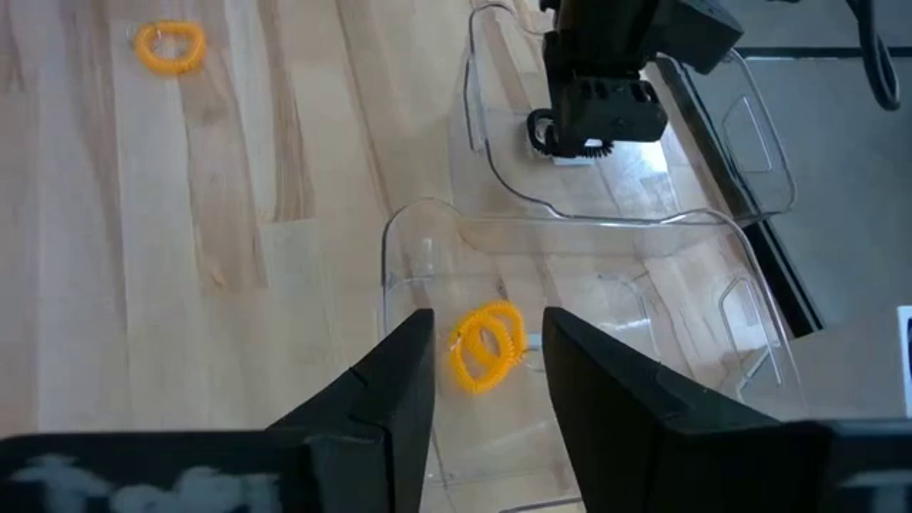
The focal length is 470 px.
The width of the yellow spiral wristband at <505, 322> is 6.9 cm.
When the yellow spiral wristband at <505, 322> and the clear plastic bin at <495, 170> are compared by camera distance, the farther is the clear plastic bin.
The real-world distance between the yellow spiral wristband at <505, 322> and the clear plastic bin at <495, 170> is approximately 14.3 cm.
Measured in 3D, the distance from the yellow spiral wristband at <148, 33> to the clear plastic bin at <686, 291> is 51.1 cm.
